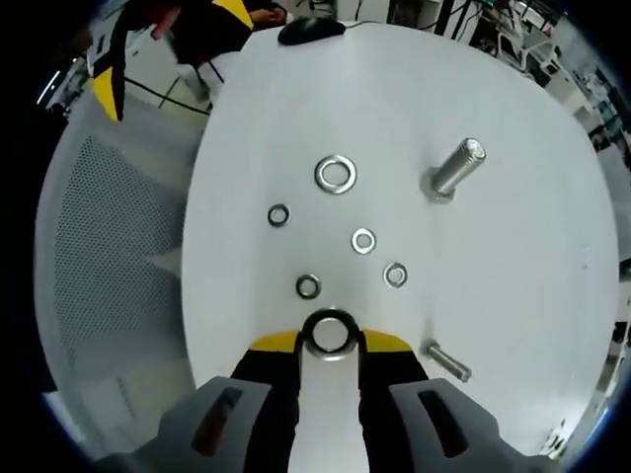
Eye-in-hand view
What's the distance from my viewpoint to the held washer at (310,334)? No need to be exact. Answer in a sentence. From the viewpoint of this photo, the held washer at (310,334) is 12cm away.
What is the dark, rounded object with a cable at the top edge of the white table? A computer mouse
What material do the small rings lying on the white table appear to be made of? Shiny metal
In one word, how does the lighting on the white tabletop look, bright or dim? Bright
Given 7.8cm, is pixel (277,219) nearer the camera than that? no
